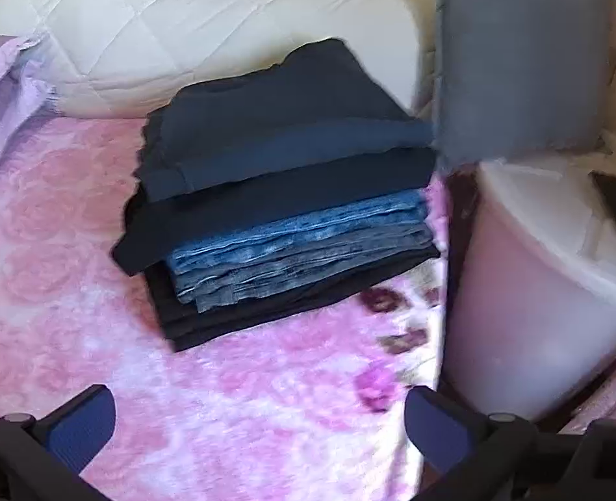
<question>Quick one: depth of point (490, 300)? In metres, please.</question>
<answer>0.844 metres</answer>
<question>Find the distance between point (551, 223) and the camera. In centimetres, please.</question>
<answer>68.5 centimetres</answer>
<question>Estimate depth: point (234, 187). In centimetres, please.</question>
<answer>51.2 centimetres</answer>
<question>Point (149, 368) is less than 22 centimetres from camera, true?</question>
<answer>no</answer>
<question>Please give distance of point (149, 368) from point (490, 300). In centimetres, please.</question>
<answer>60.9 centimetres</answer>
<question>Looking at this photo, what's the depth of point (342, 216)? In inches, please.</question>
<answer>22.2 inches</answer>
